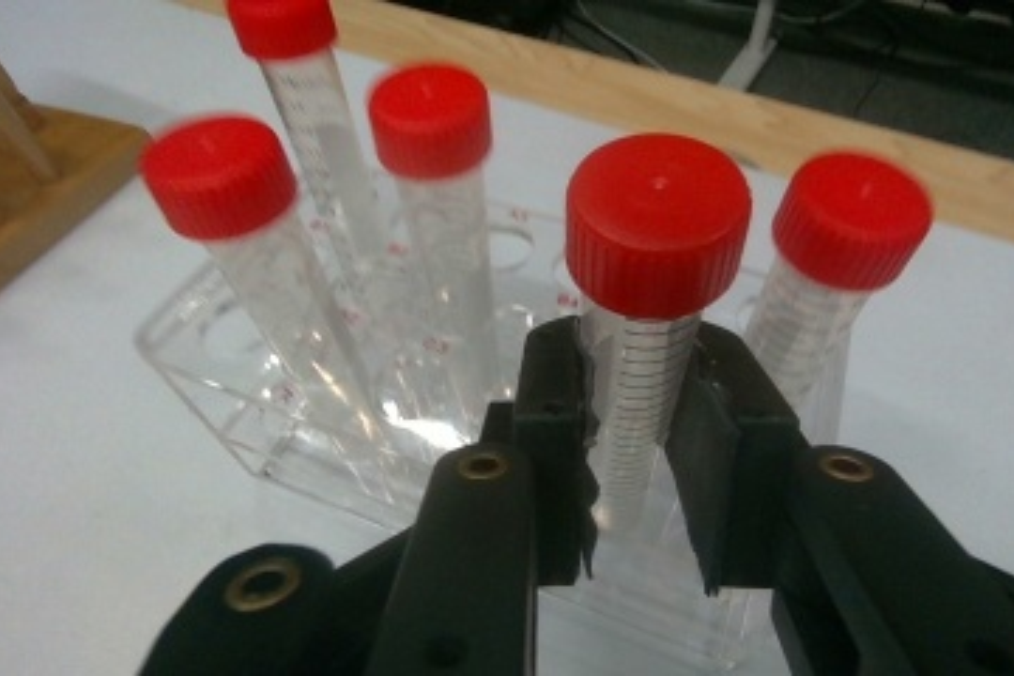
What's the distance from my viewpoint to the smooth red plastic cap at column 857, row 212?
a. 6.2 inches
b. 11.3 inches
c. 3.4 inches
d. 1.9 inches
c. 3.4 inches
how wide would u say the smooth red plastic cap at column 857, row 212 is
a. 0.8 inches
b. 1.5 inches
a. 0.8 inches
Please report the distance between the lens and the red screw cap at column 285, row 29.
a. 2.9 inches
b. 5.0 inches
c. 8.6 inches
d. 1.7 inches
b. 5.0 inches
